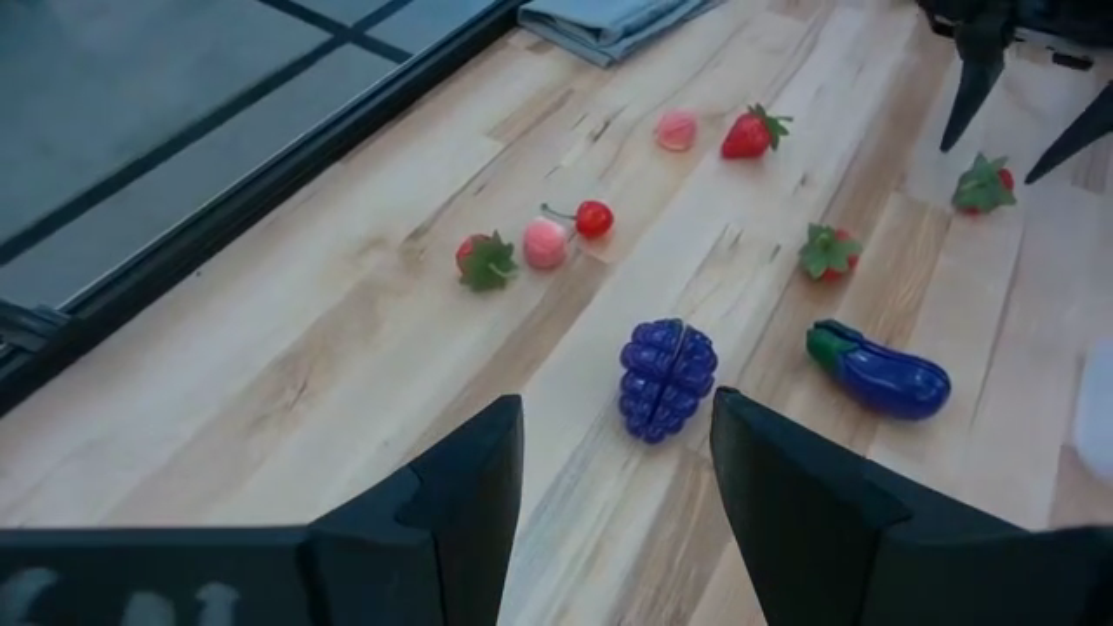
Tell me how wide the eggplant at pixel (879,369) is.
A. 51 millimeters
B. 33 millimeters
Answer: B. 33 millimeters
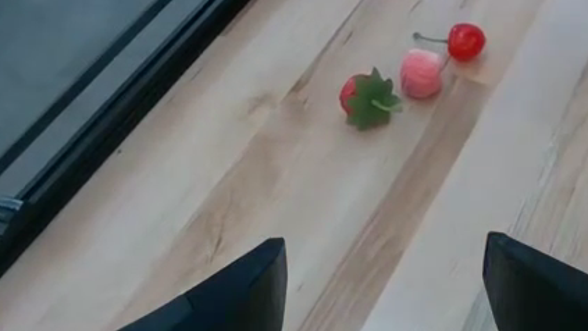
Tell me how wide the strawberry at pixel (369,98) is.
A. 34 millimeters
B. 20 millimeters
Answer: A. 34 millimeters
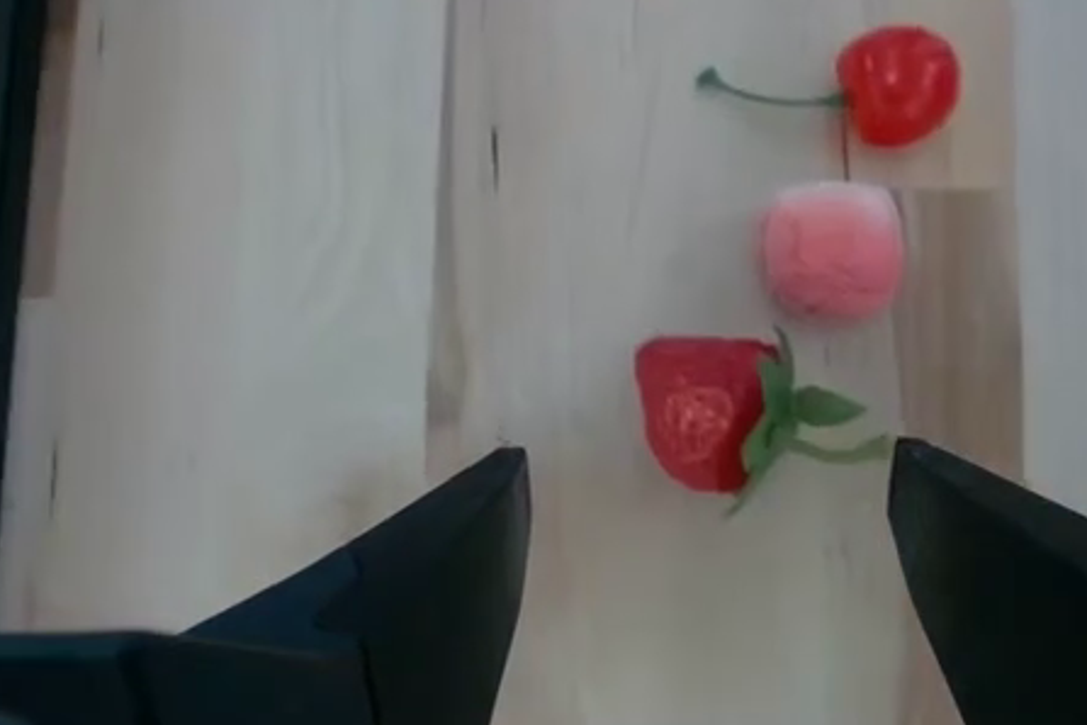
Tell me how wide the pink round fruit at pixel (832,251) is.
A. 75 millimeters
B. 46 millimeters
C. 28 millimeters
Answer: C. 28 millimeters
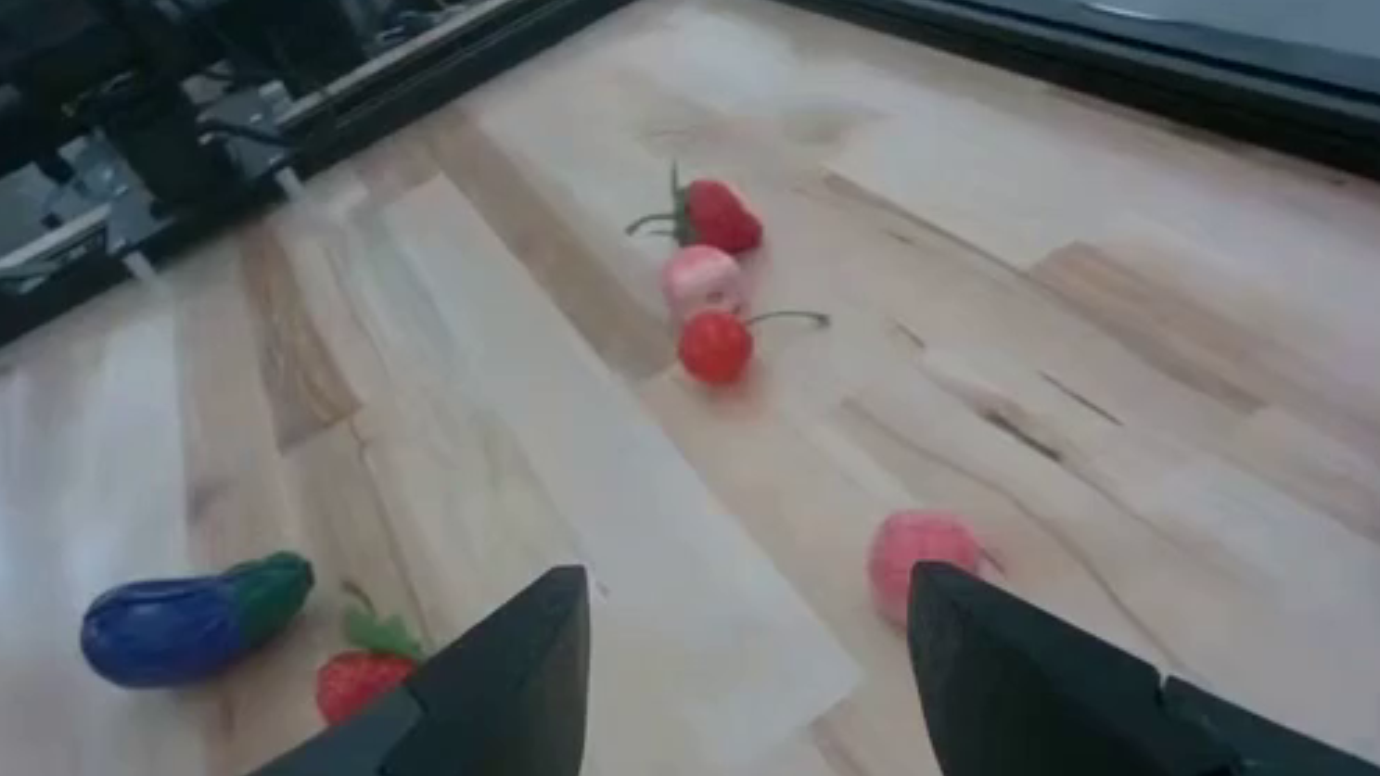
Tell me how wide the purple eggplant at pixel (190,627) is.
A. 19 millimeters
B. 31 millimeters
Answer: B. 31 millimeters
